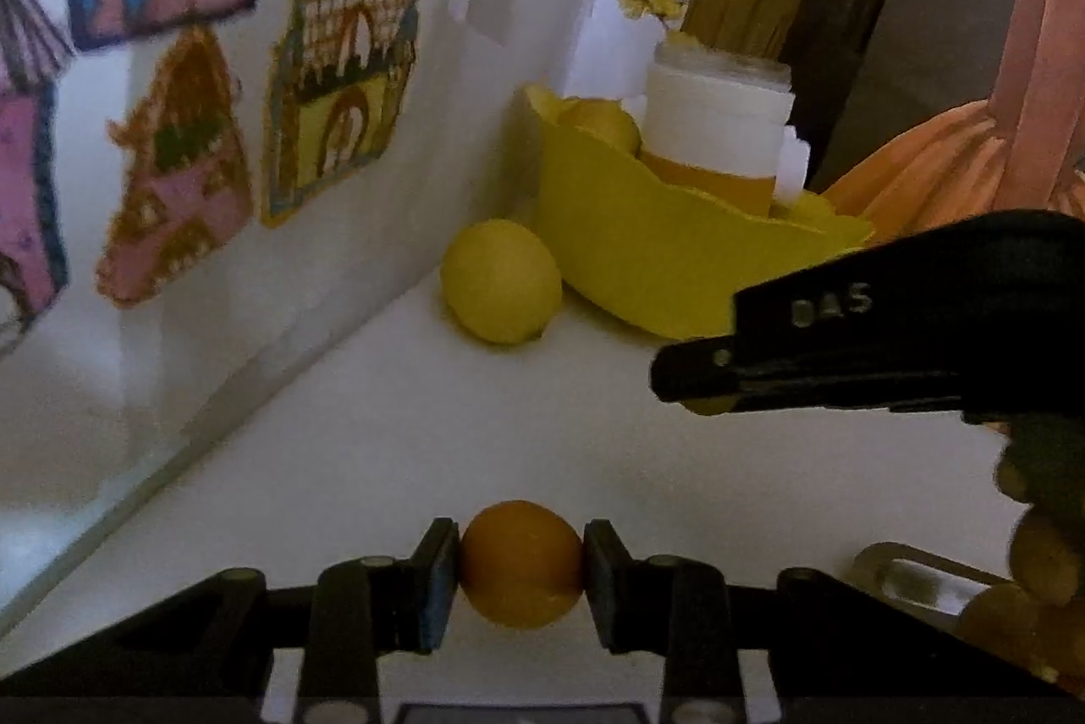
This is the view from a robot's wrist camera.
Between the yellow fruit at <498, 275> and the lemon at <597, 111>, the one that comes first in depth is the yellow fruit.
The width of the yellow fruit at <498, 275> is 5 cm.
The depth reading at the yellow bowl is 29 cm.
